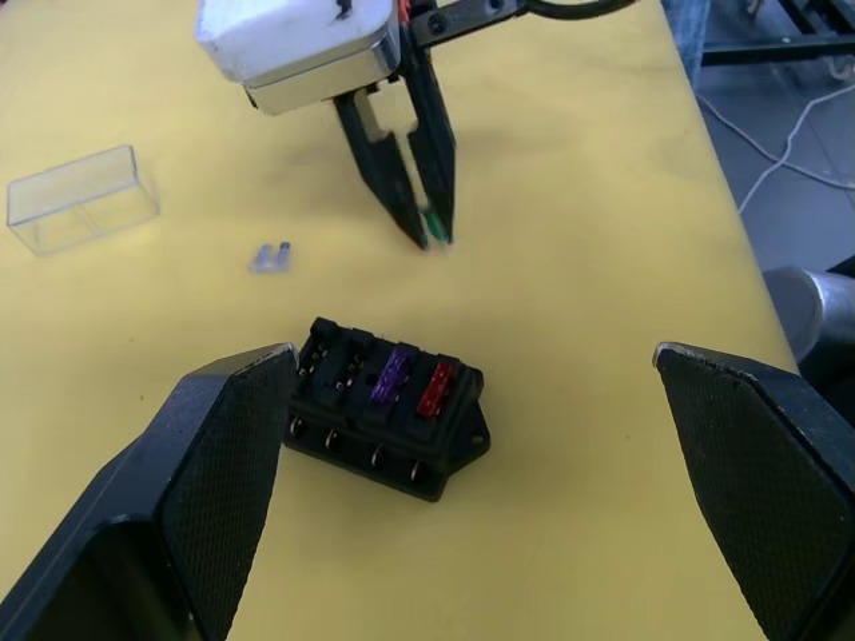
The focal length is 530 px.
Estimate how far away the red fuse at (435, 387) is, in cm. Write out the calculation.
Real size ~ 2.0 cm
Edges: (425, 417), (445, 362)
Size in pixels = sqrt((445 - 425)**2 + (417 - 362)**2) = 59 px
Distance from the camera = focal length * real size / size in pixels = 530 * 2.0 / 59 = 18.0 cm
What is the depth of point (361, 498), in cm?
18.8
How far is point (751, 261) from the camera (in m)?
0.228
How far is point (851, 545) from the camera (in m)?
0.057
